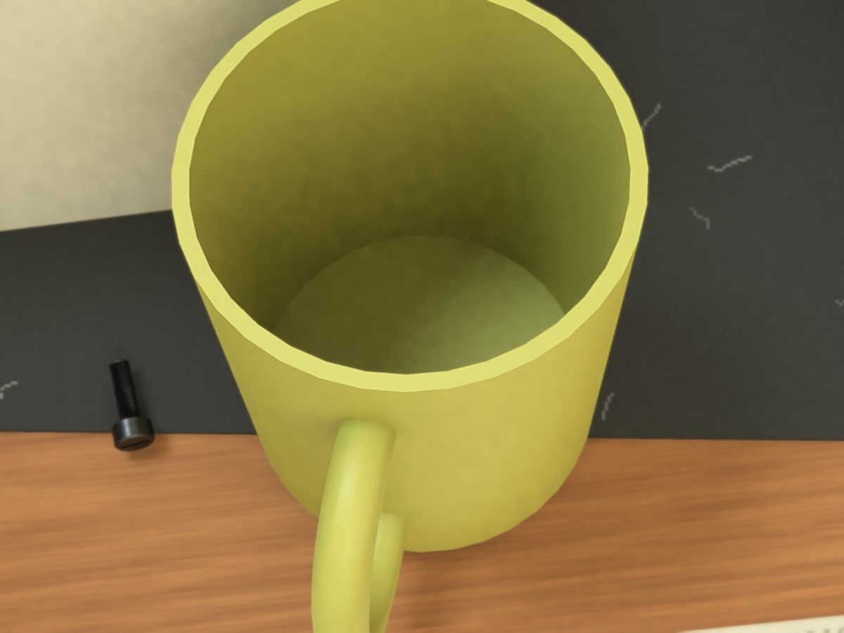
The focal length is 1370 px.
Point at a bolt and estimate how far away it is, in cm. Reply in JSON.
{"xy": [130, 418], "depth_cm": 31.6}
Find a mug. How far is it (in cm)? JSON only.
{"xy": [411, 261], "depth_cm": 33.7}
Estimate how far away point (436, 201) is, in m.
0.323
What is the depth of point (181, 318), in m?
0.337
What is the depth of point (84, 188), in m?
0.335
